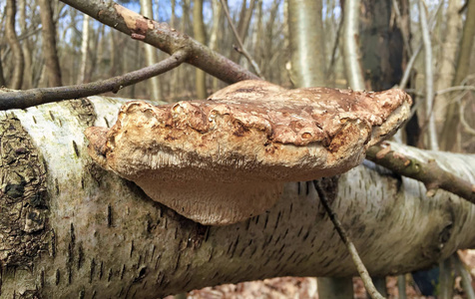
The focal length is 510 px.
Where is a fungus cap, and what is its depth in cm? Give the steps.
Pixel: (241, 144)
Endpoints: (101, 164), (406, 117)
Size in pixels = √((406 − 101)² + (164 − 117)²) = 309 px
True size ≈ 18.0 cm
Depth = focal length × true size / size in pixels = 510 × 18.0 / 309 = 29.7 cm
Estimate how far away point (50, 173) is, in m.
0.319
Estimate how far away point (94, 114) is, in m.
0.343
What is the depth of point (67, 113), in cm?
33.6
